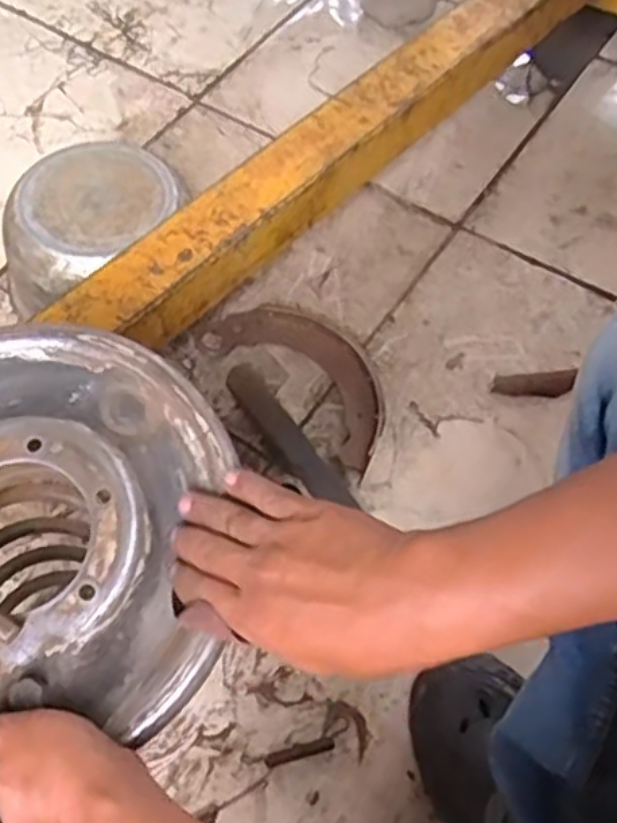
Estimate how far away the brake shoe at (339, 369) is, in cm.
90.5
